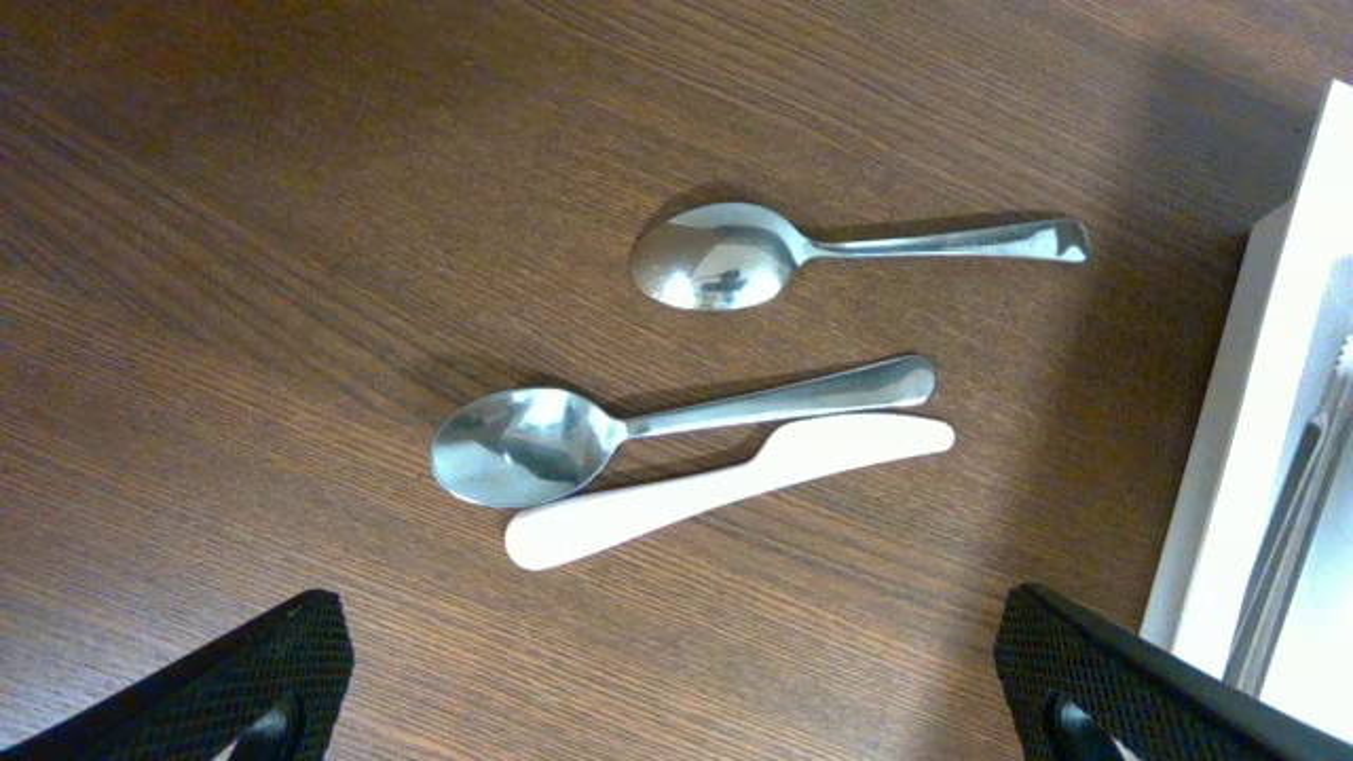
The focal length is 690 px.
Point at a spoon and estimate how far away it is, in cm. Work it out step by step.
Position in the image: (715, 261)
Opposite edges: (633, 256), (1085, 256)
Span in pixels = 1085 - 633 = 452 px
Actual span ≈ 18.9 cm
Distance = focal length · actual span / span in pixels = 690 · 18.9 / 452 = 28.9 cm
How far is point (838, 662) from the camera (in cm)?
25.5
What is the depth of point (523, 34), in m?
0.275
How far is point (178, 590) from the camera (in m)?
0.235
